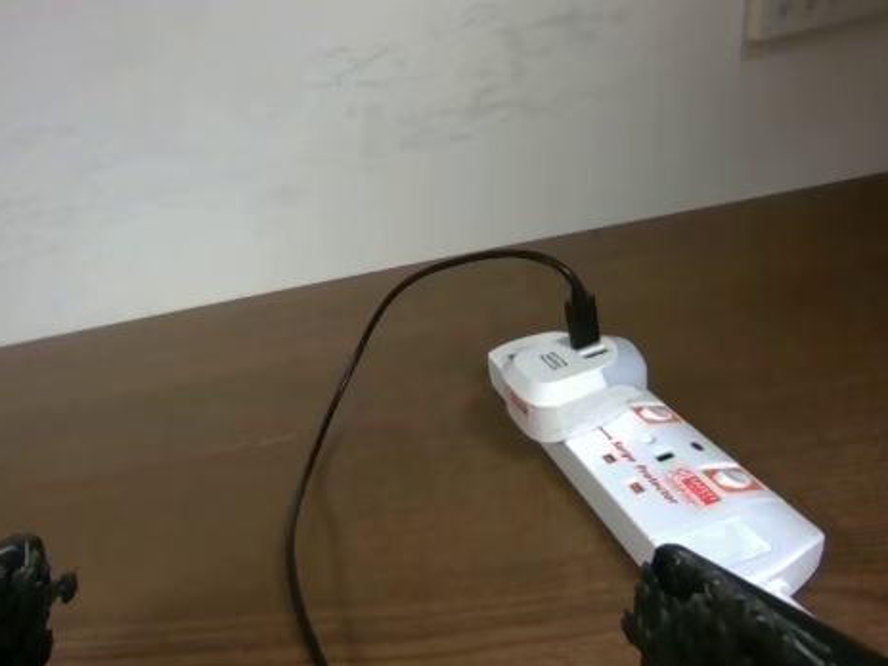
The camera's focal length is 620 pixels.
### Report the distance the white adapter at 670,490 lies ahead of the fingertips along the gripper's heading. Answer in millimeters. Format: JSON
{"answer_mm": 155}

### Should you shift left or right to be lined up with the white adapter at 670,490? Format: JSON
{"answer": "right"}

